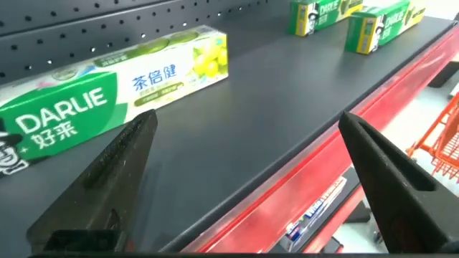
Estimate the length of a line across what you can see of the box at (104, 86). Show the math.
True size ≈ 6.0 cm
Edges: (92, 59), (121, 124)
Apparent size = √((121 − 92)² + (124 − 59)²) = 71 px
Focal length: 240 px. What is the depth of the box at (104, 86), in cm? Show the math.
Distance from the camera = focal length × true size / apparent size = 240 × 6.0 / 71 = 20.3 cm
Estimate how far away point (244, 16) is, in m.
0.446
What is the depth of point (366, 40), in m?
0.301
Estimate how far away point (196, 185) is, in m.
0.172
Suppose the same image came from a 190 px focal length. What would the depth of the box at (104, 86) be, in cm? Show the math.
Distance from the camera = focal length × true size / apparent size = 190 × 6.0 / 71 = 16.1 cm
